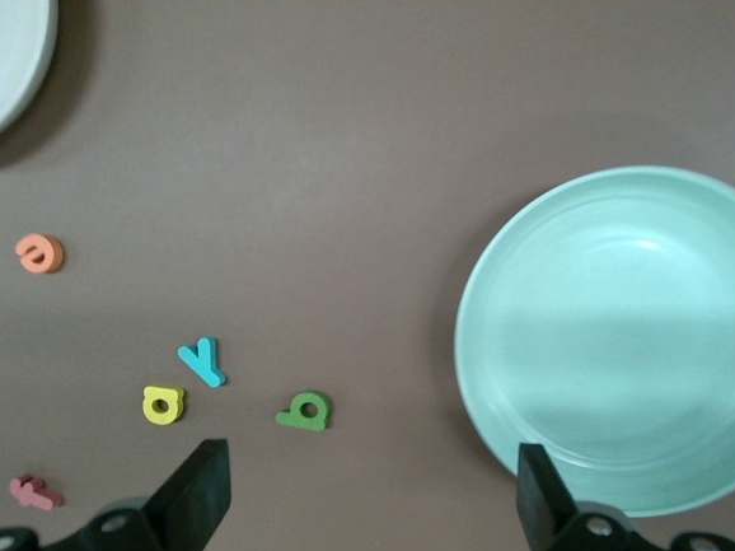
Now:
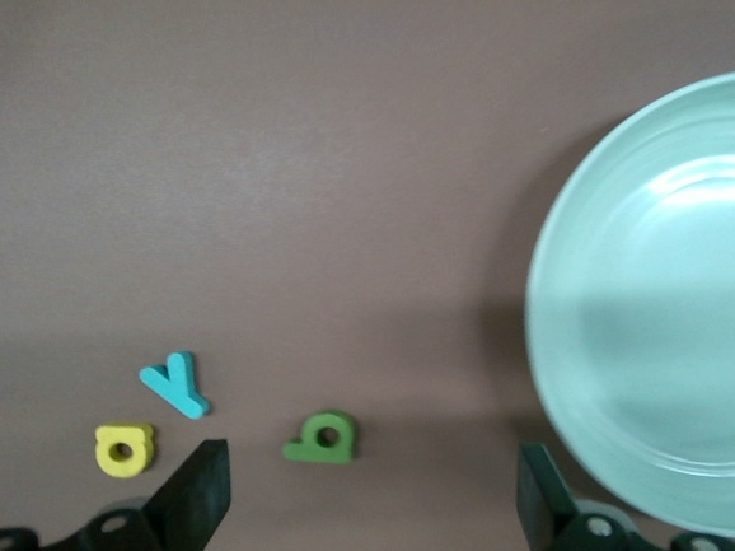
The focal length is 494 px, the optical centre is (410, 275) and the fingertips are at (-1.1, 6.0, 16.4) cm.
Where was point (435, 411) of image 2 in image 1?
[391, 398]
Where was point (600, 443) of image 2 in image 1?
[510, 435]
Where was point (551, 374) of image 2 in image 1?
[472, 379]
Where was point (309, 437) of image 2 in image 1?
[295, 408]
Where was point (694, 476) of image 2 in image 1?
[585, 468]
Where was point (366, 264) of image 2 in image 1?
[347, 282]
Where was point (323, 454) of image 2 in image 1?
[304, 423]
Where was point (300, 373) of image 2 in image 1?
[292, 360]
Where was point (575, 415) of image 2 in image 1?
[492, 411]
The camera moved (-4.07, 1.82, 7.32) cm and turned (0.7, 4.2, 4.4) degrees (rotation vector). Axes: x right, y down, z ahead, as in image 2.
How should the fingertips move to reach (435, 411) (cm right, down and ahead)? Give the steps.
In image 1: (391, 398)
Lens distortion: small
With the camera's turn undone = (391, 398) rotated by (-0.7, -4.2, -4.4) degrees = (364, 408)
Shift in x = 364 − 435 = -71 px
Pixels from centre = 364 − 410 = -46 px
Depth = (focal length × move right − pixels from centre × move ahead) / shift = (494 × (-4.07) − (-46) × 7.32) / (-71) = (-2010.58 − (-336.72)) / (-71) = -1673.86 / (-71) = 23.6 cm
Right of the camera = (x − centre x) × depth / focal length = (435 − 410) × 23.6 / 494 = 1.2 cm
Down from the camera = (y − centre y) × depth / focal length = (411 − 275) × 23.6 / 494 = 6.5 cm
From the fingertips = (right, down, depth) − fingertips = (1.2, 6.5, 23.6) − (-1.1, 6.0, 16.4) = (2.3, 0.5, 7.2) cm
If I closed now, would that point be between the fingertips? no
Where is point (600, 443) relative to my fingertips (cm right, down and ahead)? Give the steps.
In image 1: (510, 435)
Lens distortion: small
With the camera's turn undone = (510, 435) rotated by (-0.7, -4.2, -4.4) degrees = (485, 433)
Shift in x = 485 − 600 = -115 px
Pixels from centre = 485 − 410 = 75 px
Depth = (focal length × move right − pixels from centre × move ahead) / shift = (494 × (-4.07) − 75 × 7.32) / (-115) = (-2010.58 − 549) / (-115) = -2559.58 / (-115) = 22.3 cm
Right of the camera = (x − centre x) × depth / focal length = (600 − 410) × 22.3 / 494 = 8.6 cm
Down from the camera = (y − centre y) × depth / focal length = (443 − 275) × 22.3 / 494 = 7.6 cm
From the fingertips = (right, down, depth) − fingertips = (8.6, 7.6, 22.3) − (-1.1, 6.0, 16.4) = (9.7, 1.6, 5.9) cm
If I closed now, would that point be between the fingertips? no
